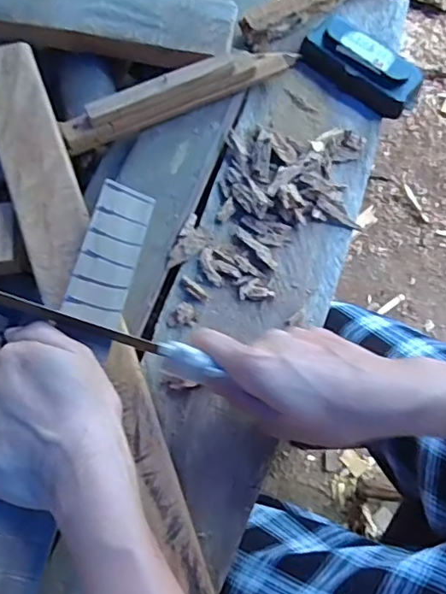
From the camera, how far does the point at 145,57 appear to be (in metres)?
0.467

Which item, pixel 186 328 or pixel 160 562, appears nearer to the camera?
pixel 160 562

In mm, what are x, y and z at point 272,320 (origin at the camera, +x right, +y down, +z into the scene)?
(38, 18, 413)

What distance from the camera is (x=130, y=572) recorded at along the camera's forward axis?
0.241 metres

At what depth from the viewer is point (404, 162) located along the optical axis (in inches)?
48.92

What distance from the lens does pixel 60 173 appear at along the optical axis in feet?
1.328

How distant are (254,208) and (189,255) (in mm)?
64

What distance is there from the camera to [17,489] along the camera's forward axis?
290mm

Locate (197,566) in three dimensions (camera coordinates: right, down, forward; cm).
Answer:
(-1.6, 17.3, 34.2)

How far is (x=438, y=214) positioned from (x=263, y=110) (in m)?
0.832

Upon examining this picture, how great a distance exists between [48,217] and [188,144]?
0.135 metres

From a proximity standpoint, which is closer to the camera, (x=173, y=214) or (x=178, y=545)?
(x=178, y=545)

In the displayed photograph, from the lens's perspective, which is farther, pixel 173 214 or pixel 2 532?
pixel 173 214

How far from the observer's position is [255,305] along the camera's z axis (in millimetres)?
415

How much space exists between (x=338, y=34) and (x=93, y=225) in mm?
272

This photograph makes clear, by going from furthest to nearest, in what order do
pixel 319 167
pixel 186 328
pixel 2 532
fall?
pixel 319 167
pixel 186 328
pixel 2 532

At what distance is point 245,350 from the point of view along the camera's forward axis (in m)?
0.331

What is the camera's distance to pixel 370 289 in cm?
113.2

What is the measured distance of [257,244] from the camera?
42.8 centimetres

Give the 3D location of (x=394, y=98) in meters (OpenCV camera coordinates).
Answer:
(0.145, -0.168, 0.461)

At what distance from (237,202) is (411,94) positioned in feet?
0.580

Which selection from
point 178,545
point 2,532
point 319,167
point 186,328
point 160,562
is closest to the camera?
point 160,562
